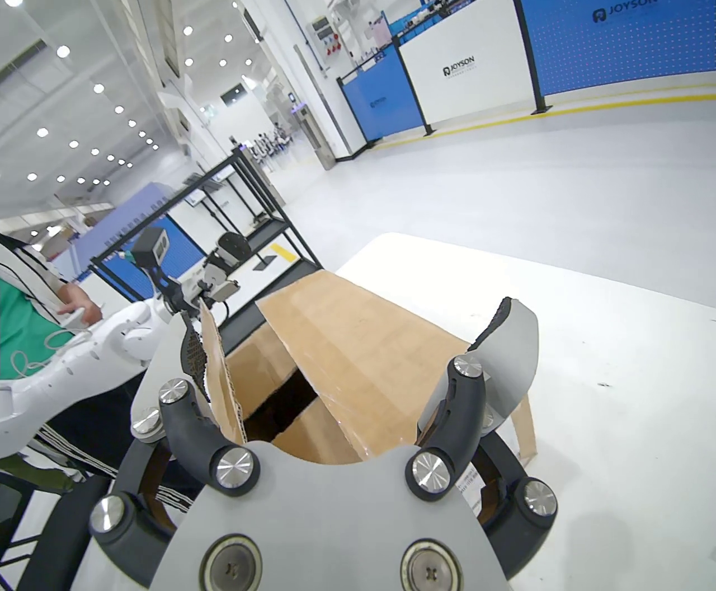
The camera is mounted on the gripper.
**Question:** Would you say the spot at pixel [329, 192] lies more than 2 meters from where the camera is? (Y/N)
**Answer:** Y.

**Question:** Would you say the spot at pixel [542, 224] lies more than 0.58 meters from where the camera is? (Y/N)
**Answer:** Y.

**Question:** Would you say the spot at pixel [619, 441] lies more than 0.1 meters from where the camera is? (Y/N)
**Answer:** Y.

**Question:** Would you say the spot at pixel [278, 19] lies more than 2 meters from where the camera is? (Y/N)
**Answer:** Y.

